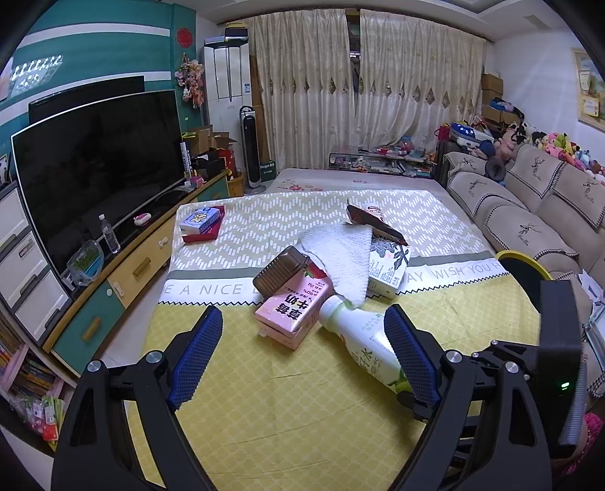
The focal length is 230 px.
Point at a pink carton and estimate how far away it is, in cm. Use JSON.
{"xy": [288, 314], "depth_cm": 22.7}
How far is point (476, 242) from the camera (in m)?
0.377
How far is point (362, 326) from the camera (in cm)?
20.3
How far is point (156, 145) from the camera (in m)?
1.421
